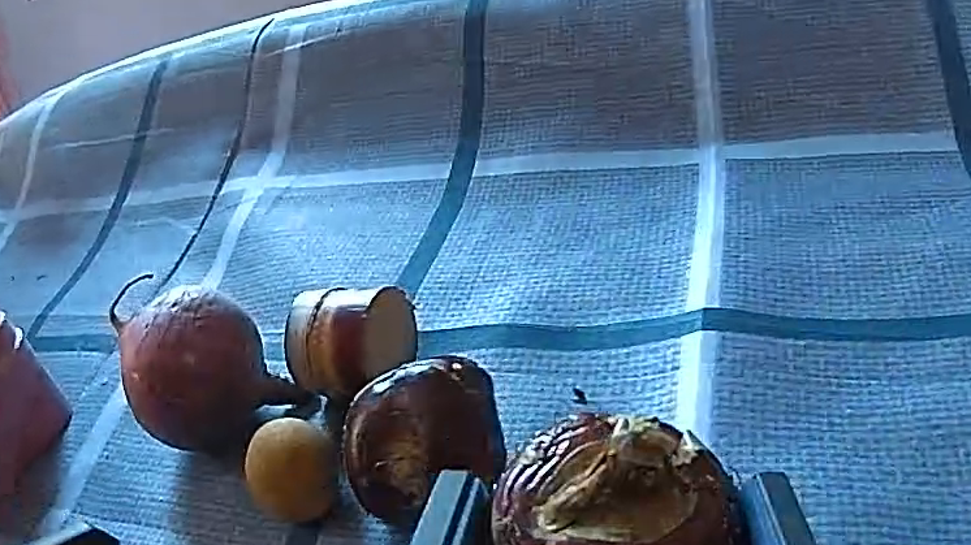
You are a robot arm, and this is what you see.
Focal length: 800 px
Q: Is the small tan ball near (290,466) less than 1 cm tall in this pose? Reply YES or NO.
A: NO.
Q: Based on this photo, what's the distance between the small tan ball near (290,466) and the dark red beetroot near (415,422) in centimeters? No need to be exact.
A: Roughly 4 cm.
